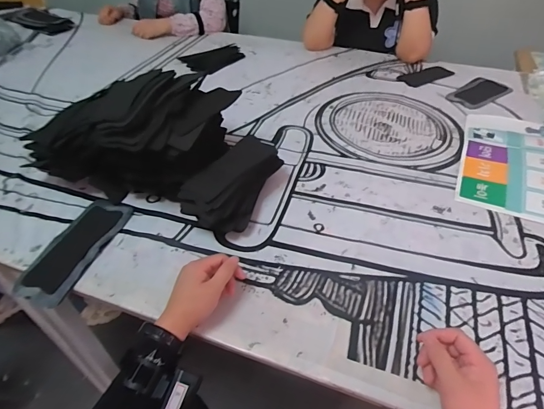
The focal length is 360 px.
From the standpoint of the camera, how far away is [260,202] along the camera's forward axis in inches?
29.34

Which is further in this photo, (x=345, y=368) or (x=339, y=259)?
(x=339, y=259)

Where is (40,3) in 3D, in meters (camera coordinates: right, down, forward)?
(-1.365, -1.180, 2.119)

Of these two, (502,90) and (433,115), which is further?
(502,90)

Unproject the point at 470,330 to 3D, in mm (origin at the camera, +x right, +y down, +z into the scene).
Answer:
(300, 191, 536)

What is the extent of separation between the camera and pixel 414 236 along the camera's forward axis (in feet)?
2.21

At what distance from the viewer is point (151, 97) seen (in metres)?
0.65

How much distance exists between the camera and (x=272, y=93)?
1126mm

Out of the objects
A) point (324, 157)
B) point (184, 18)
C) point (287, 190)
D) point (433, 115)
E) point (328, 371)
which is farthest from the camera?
point (184, 18)

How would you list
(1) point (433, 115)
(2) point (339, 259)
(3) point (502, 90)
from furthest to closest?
(3) point (502, 90), (1) point (433, 115), (2) point (339, 259)

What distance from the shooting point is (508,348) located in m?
0.52

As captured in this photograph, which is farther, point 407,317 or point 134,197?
point 134,197

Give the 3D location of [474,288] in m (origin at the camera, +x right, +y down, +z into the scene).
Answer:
(0.336, 0.140, 0.588)

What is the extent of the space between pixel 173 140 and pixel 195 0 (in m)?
1.31

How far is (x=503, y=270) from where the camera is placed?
2.011 ft

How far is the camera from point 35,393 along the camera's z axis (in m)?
1.35

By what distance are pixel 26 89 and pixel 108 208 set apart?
2.713ft

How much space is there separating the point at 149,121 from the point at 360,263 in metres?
0.45

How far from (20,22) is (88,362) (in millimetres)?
1586

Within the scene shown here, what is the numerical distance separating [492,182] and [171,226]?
69.6cm

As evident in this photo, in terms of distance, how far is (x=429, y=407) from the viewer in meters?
0.46

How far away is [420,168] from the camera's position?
0.83 metres

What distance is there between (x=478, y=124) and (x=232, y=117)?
2.189 feet
